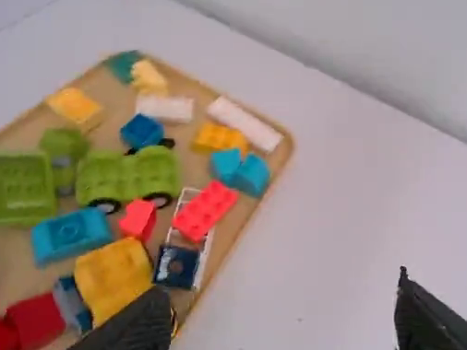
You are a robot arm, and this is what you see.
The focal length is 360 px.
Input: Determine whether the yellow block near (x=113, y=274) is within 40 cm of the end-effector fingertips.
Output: yes
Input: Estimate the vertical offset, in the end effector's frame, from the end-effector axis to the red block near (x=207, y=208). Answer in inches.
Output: down 4.4 in
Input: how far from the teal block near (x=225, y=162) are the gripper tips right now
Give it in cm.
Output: 29.1 cm
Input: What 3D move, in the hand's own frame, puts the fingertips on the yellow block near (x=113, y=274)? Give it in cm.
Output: left 14.1 cm, then down 13.5 cm, then forward 16.0 cm
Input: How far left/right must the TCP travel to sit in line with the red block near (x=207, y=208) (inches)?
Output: left 2.9 in
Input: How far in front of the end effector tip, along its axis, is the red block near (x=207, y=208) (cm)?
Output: 22.6 cm
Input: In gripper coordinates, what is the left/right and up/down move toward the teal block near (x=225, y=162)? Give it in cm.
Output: left 5.9 cm, then down 8.5 cm
